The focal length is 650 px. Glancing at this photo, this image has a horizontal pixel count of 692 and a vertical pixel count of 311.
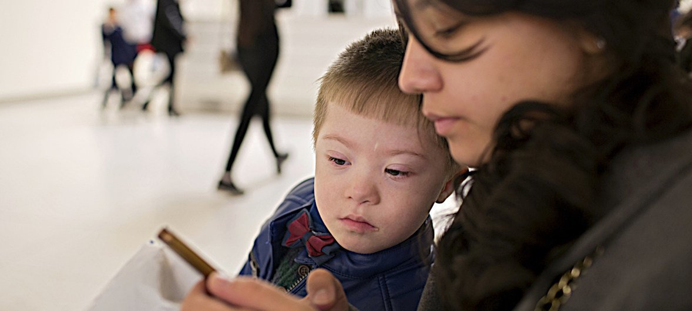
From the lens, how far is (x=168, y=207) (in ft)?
11.1

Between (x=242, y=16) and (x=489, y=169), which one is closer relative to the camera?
(x=489, y=169)

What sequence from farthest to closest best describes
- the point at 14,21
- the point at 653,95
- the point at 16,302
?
the point at 14,21 > the point at 16,302 > the point at 653,95

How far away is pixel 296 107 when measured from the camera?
6930mm

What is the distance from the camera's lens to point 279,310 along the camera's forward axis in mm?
574

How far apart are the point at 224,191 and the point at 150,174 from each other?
65 cm

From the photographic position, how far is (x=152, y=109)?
6.93 meters

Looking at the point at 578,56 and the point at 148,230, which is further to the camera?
the point at 148,230

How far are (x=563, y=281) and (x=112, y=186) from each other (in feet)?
11.8

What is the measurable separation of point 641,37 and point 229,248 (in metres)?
2.42

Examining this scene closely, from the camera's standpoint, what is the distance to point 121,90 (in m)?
7.04

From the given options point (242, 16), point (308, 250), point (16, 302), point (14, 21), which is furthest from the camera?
point (14, 21)

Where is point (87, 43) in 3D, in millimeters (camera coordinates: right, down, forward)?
(-3583, -1558, 9039)

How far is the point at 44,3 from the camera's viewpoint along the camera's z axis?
802cm

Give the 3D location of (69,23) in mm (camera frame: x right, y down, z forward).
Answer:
(-3629, -1731, 8570)

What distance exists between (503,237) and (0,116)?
22.2 ft

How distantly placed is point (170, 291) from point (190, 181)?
3.00m

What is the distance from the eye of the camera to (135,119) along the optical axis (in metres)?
6.19

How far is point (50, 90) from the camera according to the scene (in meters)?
8.16

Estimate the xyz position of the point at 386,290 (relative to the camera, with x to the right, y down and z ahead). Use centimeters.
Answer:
(6, 20, 98)

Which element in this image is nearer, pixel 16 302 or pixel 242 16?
pixel 16 302

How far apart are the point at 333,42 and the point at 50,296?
16.1ft

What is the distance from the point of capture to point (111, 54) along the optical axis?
693cm
